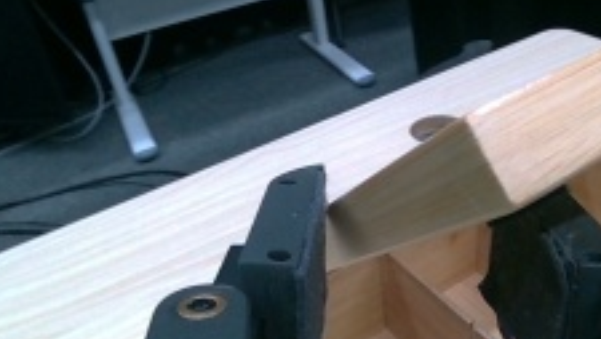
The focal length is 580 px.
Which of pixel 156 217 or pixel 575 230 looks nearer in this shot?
pixel 575 230

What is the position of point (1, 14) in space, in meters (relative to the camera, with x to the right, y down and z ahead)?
(-0.839, -0.437, 1.746)

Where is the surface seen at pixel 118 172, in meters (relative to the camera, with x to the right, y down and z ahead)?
(-0.522, 0.010, 1.753)

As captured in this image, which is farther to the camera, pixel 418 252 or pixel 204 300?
pixel 418 252

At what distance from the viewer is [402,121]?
524mm

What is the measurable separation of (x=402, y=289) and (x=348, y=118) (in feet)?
0.901

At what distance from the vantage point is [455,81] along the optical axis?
571mm

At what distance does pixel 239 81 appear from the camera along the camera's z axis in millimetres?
2147

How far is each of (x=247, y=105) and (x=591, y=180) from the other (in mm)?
1711

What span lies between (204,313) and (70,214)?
5.441ft

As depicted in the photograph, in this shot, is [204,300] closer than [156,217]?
Yes

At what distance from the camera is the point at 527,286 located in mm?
83

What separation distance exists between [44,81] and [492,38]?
1.371m

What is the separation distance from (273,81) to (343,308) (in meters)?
1.850

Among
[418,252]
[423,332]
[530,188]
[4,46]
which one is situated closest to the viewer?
[530,188]

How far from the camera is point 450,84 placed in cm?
56.6

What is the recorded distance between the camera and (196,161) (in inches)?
68.18

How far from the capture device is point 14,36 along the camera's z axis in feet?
5.838

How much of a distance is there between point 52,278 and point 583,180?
36.0cm

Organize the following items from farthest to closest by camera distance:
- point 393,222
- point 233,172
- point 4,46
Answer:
1. point 4,46
2. point 233,172
3. point 393,222

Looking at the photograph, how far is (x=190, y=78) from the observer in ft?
7.295

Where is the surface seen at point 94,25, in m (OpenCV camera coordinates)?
(-0.604, -0.428, 1.808)

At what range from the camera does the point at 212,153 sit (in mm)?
1756
